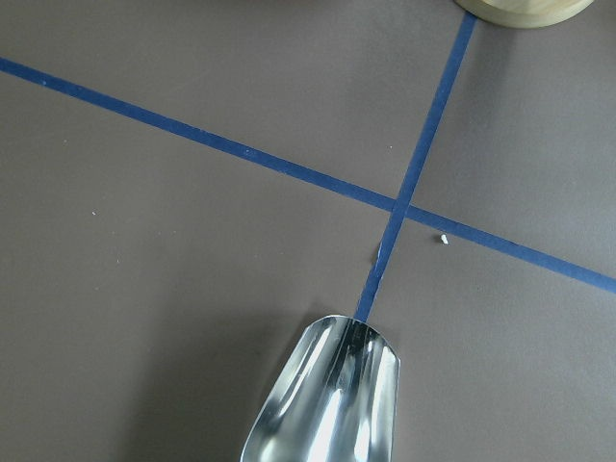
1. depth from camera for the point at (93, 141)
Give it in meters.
0.335 m
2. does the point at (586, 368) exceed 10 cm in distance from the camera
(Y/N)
Y
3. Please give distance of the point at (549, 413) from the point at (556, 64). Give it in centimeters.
25.8 cm
